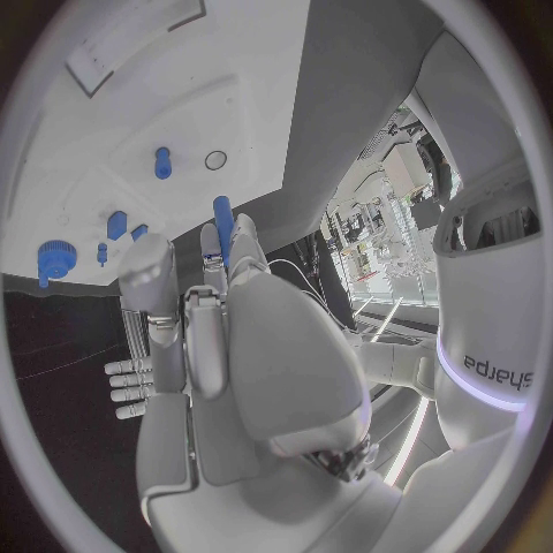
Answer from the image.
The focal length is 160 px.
The spot at [258, 166] closer than the spot at [181, 134]?
=> Nope
The spot at [219, 141] from the spot at [181, 134], distance? Tell me briefly.
=> Estimated: 3.6cm.
Find the distance between the spot at [264, 237] and the camera. Tell me briefly.
=> 45.3cm from the camera.
How far away from the viewer does the spot at [308, 217] sit? Tell me briefly.
=> The spot at [308, 217] sits about 44.9cm away.
ok so the spot at [134, 233] and the spot at [219, 141], which one is further away from the camera in this shot
Tell me briefly.
=> the spot at [134, 233]
What is the direct line distance between the spot at [134, 233] and the spot at [264, 237]? Tell me briefly.
=> Roughly 34.7cm in a straight line.
What's the distance from my viewpoint to the spot at [165, 173]? Tell me briefly.
=> I'd say 9.1cm.
Between the spot at [308, 217] and the spot at [258, 166], what's the distance? Tell me briefly.
=> About 30.6cm.
